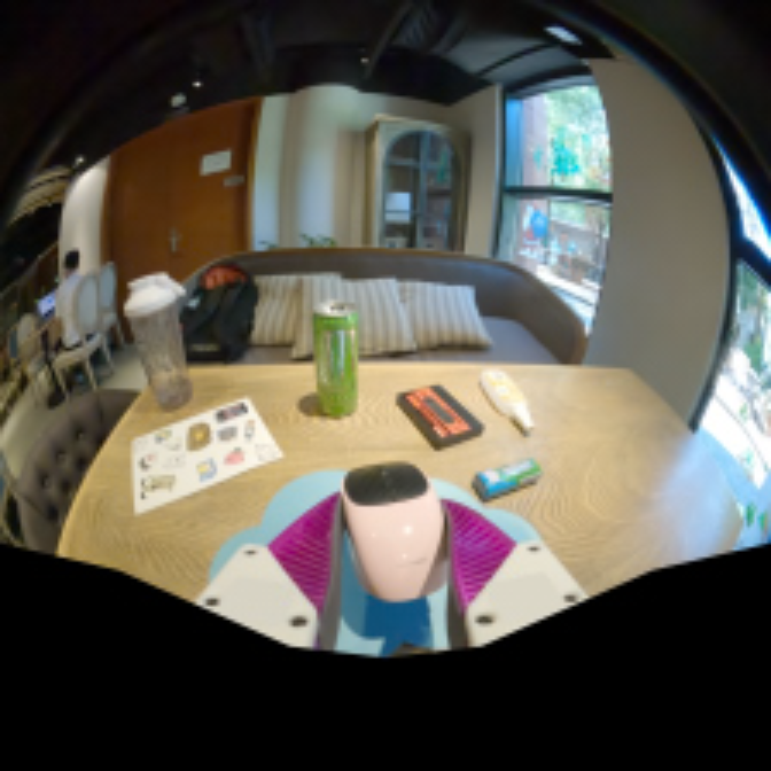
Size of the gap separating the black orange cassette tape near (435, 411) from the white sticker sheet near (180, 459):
182 millimeters
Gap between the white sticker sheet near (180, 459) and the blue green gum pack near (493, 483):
233 millimeters
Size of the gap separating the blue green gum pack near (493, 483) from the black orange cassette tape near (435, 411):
65 millimeters
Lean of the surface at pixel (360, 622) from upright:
88 deg
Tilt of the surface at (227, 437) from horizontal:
0 deg
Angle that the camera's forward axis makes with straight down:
58 deg
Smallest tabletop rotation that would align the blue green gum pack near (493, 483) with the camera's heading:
74 deg
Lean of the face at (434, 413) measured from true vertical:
89 deg
